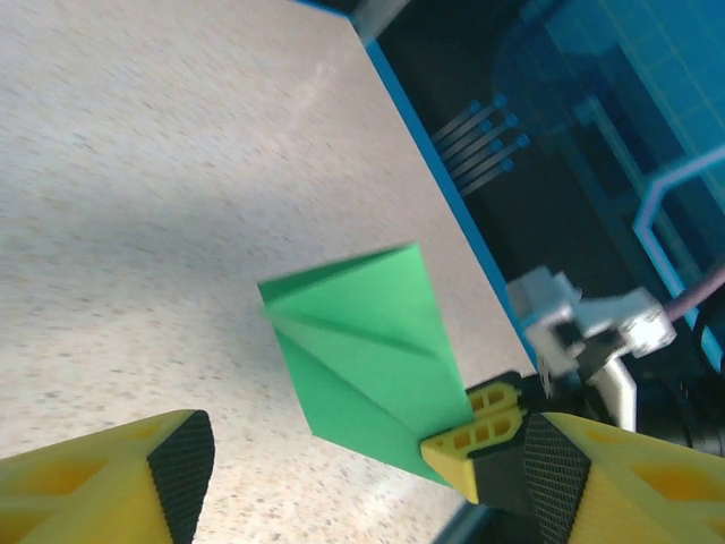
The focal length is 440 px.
**Question:** 20 centimeters of clearance, enough for the green paper at pixel (356, 322)? (Y/N)
**Answer:** Y

**Question:** Say the depth of the green paper at pixel (356, 322). Give it in cm.
**Answer:** 21.8 centimeters

